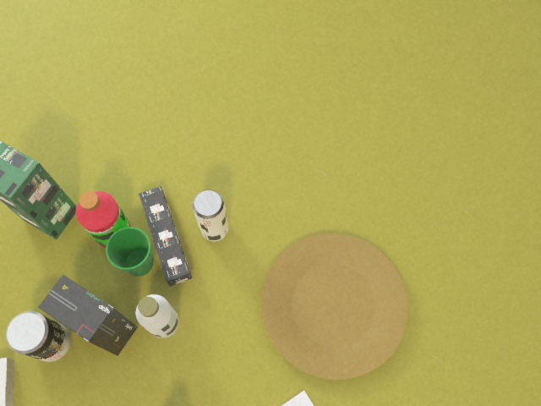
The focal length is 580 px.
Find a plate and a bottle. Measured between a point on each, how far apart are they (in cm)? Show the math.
Plate: at (334, 306), depth ≈ 103.8 cm
Bottle: at (157, 315), depth ≈ 91.0 cm
Gap across the image ≈ 29.0 cm
Depth gap = 103.8 - 91.0 = 12.8 cm
Distance = √(gap across the image² + depth gap²) = √(29.0² + 12.8²) = 31.7 cm
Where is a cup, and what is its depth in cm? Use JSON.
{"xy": [130, 251], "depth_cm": 106.8}
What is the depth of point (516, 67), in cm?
122.6
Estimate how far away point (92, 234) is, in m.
1.010
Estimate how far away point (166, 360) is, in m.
1.006
